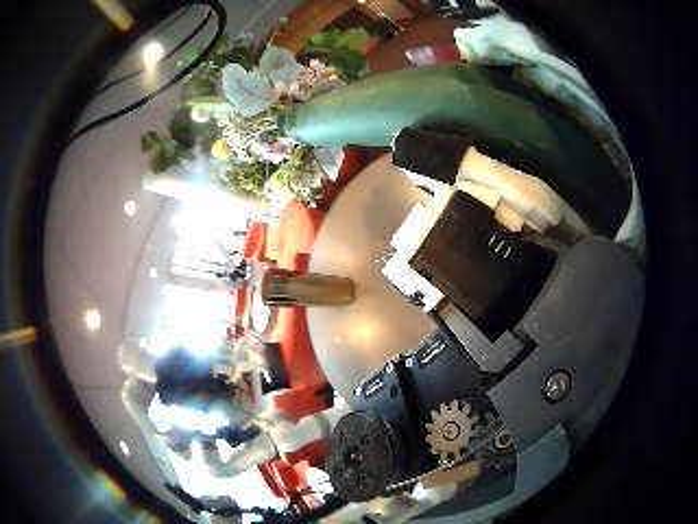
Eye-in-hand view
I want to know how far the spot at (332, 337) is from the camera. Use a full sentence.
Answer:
The spot at (332, 337) appears at a camera distance of 574 millimetres.
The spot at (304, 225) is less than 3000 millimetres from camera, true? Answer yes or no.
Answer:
Yes
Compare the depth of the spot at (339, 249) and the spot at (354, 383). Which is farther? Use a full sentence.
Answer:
Between the spot at (354, 383) and the spot at (339, 249), the one that lies farther from the camera is the spot at (339, 249).
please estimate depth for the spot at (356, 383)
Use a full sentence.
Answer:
The range from the camera to the spot at (356, 383) is 449 millimetres.
